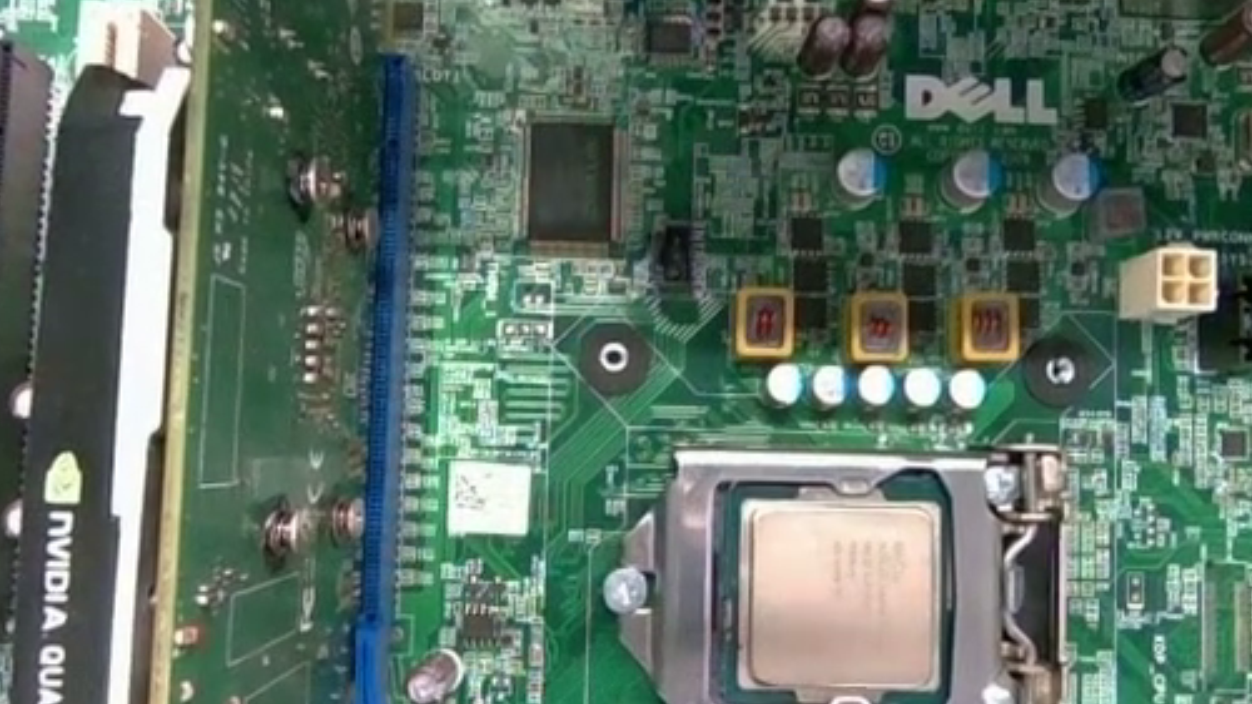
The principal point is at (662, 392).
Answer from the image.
Operator: Using a camera-centered coordinate system with x right, y down, z forward, where is the cpu, in mm?
Robot: (29, 29, 158)
